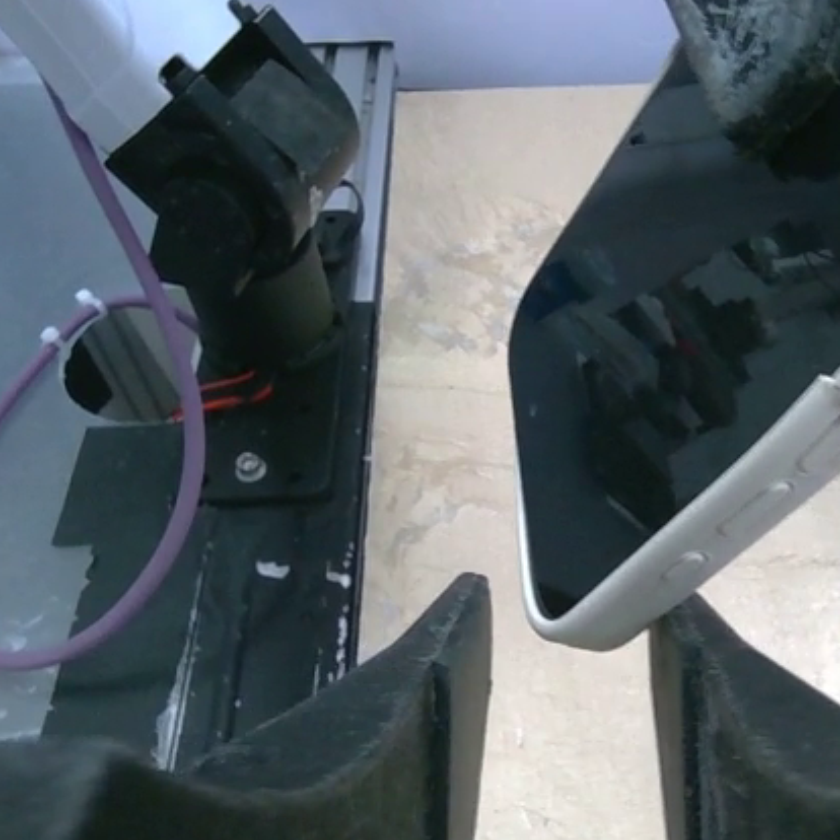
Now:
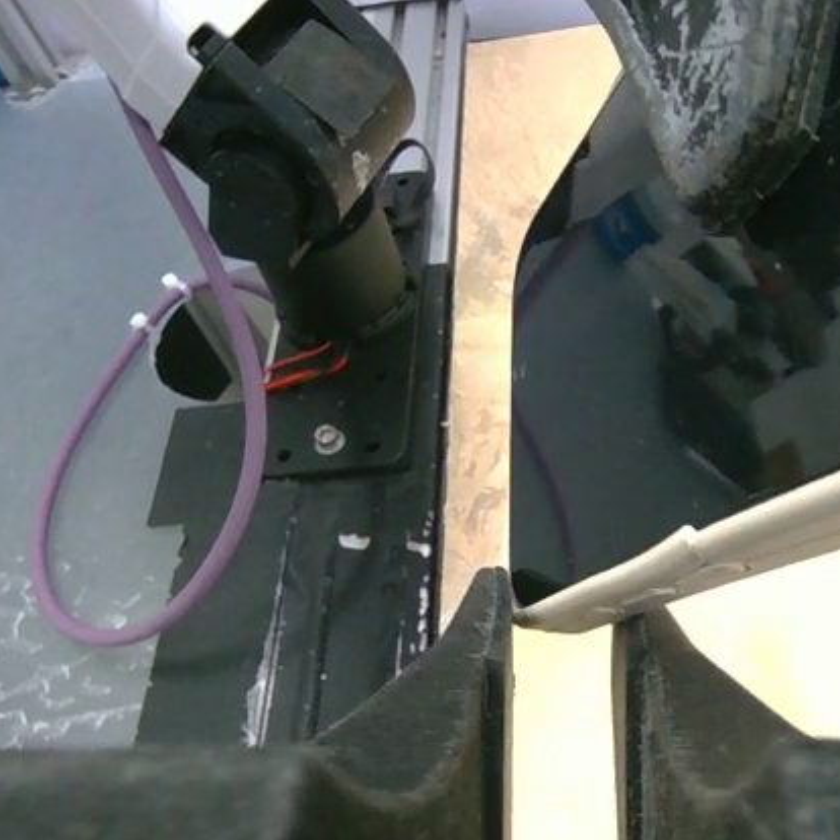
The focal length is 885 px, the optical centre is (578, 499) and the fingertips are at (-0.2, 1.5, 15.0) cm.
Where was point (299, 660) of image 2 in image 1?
[212, 686]
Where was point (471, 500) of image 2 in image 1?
[392, 534]
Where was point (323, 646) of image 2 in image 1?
[238, 672]
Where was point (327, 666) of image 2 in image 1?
[242, 693]
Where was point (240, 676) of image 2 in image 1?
[150, 701]
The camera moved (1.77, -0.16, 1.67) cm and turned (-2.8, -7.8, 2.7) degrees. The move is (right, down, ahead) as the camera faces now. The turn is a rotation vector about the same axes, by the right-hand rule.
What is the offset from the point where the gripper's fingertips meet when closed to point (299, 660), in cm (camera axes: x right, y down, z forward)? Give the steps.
In image 1: (212, 686)
Lens distortion: small
Without the rotation = (212, 686) rotated by (2.8, 7.8, -2.7) degrees = (357, 647)
Disparity in x = 357 - 299 = 58 px
Pixels from centre = 357 - 578 = -221 px
Depth = (focal length * move right - pixels from centre * move ahead) / disparity = (885 * 1.77 - (-221) * 1.67) / 58 = (1566.45 - (-369.07)) / 58 = 1935.52 / 58 = 33.4 cm
Right of the camera = (x - centre x) * depth / focal length = (299 - 578) * 33.4 / 885 = -10.5 cm
Down from the camera = (y - centre y) * depth / focal length = (660 - 499) * 33.4 / 885 = 6.1 cm
Offset = (right, down, depth) - fingertips = (-10.5, 6.1, 33.4) - (-0.2, 1.5, 15.0) = (-10.3, 4.6, 18.4) cm
Would closing now pinch that exact spot? no
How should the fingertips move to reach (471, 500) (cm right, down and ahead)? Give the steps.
In image 1: (392, 534)
Lens distortion: small
Without the rotation = (392, 534) rotated by (2.8, 7.8, -2.7) degrees = (516, 496)
Disparity in x = 516 - 471 = 45 px
Pixels from centre = 516 - 578 = -62 px
Depth = (focal length * move right - pixels from centre * move ahead) / disparity = (885 * 1.77 - (-62) * 1.67) / 45 = (1566.45 - (-103.54)) / 45 = 1669.99 / 45 = 37.1 cm
Right of the camera = (x - centre x) * depth / focal length = (471 - 578) * 37.1 / 885 = -4.5 cm
Down from the camera = (y - centre y) * depth / focal length = (500 - 499) * 37.1 / 885 = 0.0 cm
Offset = (right, down, depth) - fingertips = (-4.5, 0.0, 37.1) - (-0.2, 1.5, 15.0) = (-4.3, -1.5, 22.1) cm
Would closing now pinch that exact spot? no
